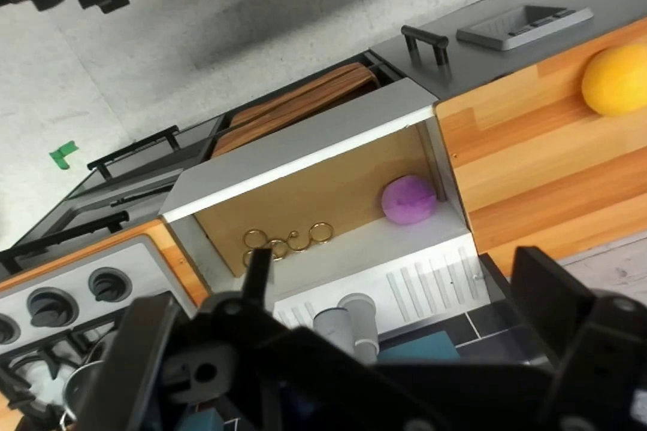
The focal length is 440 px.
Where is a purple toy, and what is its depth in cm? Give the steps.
Position in the image: (409, 199)
Endpoints: (382, 209), (434, 191)
Size in the image = sqrt((434 - 382)^2 + (209 - 191)^2) = 55 px
Physical size: about 7.3 cm
Depth = focal length * physical size / size in the image = 440 * 7.3 / 55 = 58.4 cm
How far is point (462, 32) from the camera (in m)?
0.692
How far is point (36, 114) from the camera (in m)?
1.069
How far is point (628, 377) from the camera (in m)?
0.083
